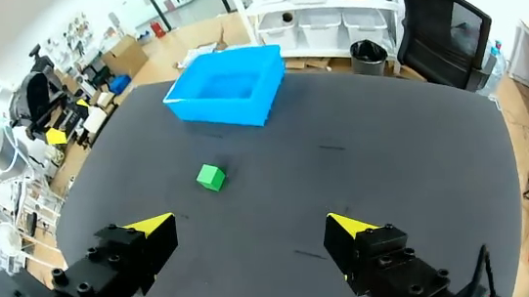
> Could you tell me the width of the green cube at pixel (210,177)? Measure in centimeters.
4.2 cm
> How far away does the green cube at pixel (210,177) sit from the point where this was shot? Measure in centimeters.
30.7 cm
